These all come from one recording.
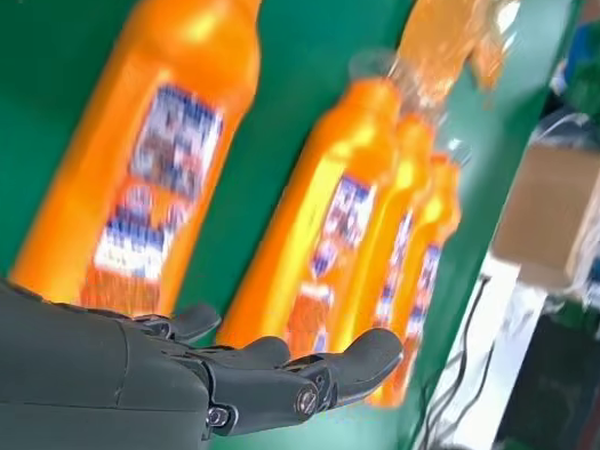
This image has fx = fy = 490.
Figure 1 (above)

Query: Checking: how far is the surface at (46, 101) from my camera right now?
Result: 24.1 cm, roughly.
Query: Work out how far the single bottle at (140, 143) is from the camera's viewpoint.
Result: It's roughly 23.7 cm from the lens.
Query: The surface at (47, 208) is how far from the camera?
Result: I'd say 23.9 cm.
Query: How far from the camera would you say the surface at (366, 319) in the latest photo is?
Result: About 41.4 cm.
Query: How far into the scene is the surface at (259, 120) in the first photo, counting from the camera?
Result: About 35.8 cm from the camera.
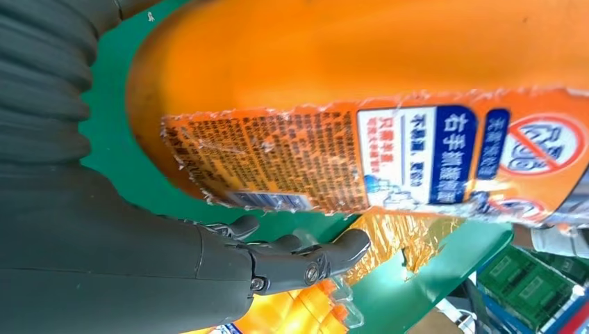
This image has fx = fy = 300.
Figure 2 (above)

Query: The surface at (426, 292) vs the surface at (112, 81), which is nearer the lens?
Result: The closer one is the surface at (112, 81).
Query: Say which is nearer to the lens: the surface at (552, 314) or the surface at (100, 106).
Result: Pretty sure it's the surface at (100, 106).
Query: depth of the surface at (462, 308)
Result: That's 64.1 cm.
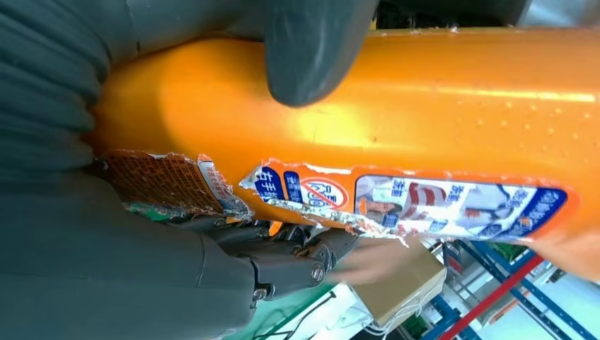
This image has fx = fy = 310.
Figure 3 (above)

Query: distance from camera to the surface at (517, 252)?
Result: That's 195.5 cm.
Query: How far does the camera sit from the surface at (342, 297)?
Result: Close to 73.6 cm.
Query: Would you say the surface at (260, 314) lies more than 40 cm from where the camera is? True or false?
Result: true
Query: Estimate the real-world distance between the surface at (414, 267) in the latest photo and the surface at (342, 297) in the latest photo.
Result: Close to 18.5 cm.
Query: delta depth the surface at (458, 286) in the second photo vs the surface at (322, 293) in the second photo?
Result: The gap is 33.6 cm.
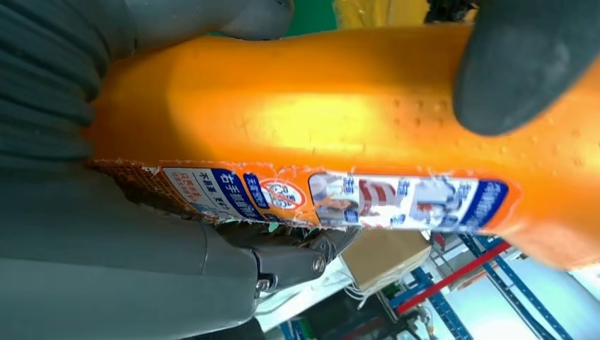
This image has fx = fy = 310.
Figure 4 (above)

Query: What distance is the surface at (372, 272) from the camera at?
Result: Close to 73.1 cm.
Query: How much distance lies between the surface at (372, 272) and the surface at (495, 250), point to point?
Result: It comes to 162.9 cm.
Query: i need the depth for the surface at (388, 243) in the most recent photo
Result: I'd estimate 74.7 cm.
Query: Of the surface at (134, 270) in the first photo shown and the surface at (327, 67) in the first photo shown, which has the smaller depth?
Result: The surface at (134, 270) in the first photo shown is the nearer one.
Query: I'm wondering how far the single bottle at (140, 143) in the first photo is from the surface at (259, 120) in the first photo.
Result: Somewhere around 13.5 cm.
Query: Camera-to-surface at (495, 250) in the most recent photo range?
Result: About 192.4 cm from the camera.
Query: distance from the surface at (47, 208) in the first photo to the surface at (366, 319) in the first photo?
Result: 26.7 cm or so.
